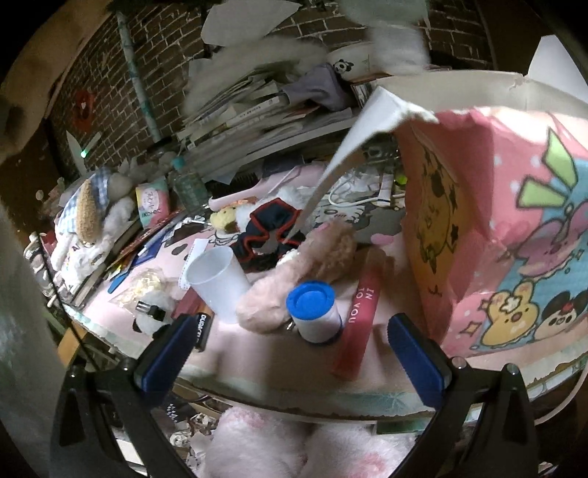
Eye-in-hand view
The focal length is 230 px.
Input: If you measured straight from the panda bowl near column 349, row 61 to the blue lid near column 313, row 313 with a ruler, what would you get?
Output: 35.7 cm.
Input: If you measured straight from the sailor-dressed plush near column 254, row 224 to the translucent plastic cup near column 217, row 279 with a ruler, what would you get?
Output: 6.3 cm.
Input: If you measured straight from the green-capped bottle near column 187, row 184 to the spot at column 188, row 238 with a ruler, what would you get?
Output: 10.0 cm.
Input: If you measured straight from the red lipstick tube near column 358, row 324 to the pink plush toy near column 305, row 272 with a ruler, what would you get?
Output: 4.8 cm.
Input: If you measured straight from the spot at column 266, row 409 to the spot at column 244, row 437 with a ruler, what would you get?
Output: 20.5 cm.
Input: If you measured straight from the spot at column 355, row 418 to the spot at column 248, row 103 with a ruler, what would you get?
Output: 47.8 cm.
